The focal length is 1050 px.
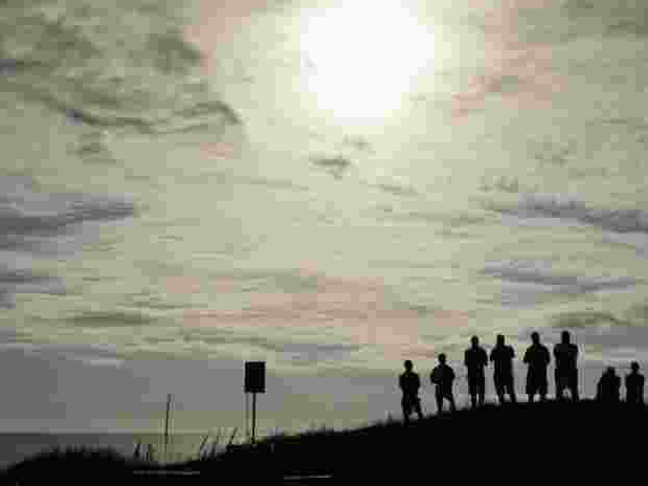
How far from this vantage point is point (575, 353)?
31.8 m

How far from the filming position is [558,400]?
33486 millimetres

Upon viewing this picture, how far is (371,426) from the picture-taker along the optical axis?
38519mm

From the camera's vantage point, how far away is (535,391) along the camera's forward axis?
3252 centimetres

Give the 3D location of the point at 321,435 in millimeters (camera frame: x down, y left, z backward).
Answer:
(6950, 72, -37850)

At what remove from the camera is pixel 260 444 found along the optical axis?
32520 millimetres

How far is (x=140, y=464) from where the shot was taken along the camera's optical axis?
88.6 feet

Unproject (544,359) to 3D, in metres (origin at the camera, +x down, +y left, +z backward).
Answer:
(3.59, -6.79, -32.08)

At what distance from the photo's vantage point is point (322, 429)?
40.6 meters

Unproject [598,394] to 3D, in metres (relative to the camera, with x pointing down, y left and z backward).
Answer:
(5.25, -9.51, -36.19)

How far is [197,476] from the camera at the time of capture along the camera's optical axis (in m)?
13.3

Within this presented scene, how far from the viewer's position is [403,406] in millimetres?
36754
